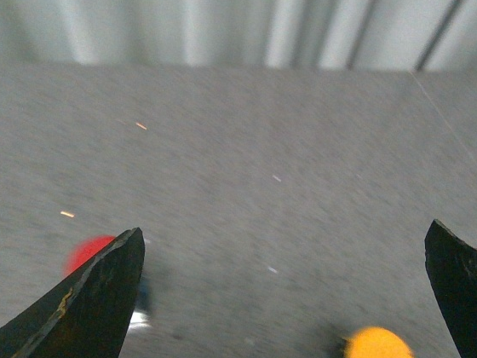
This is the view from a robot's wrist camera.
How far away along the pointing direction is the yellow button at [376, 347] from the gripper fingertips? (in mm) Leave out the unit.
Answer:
36
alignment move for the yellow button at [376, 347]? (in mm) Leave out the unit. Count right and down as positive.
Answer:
[+64, +121]
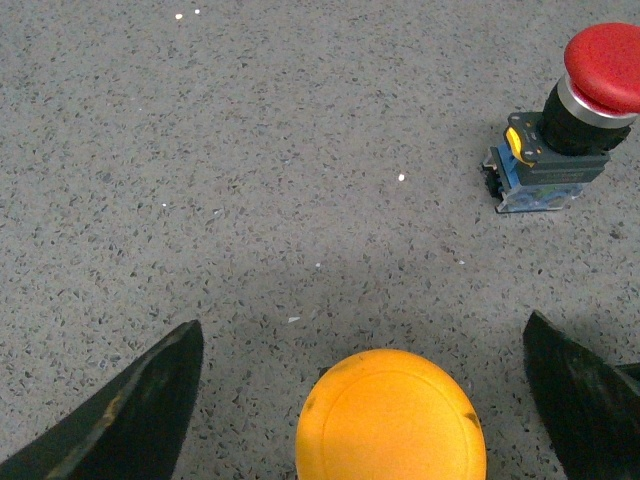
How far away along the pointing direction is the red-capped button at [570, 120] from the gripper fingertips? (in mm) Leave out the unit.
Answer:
68
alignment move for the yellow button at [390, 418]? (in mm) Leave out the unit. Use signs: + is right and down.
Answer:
[+4, +3]
